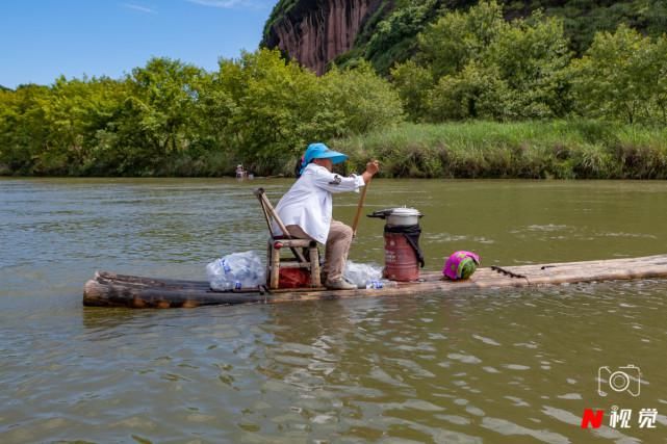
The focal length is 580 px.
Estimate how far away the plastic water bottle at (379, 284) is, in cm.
697.7
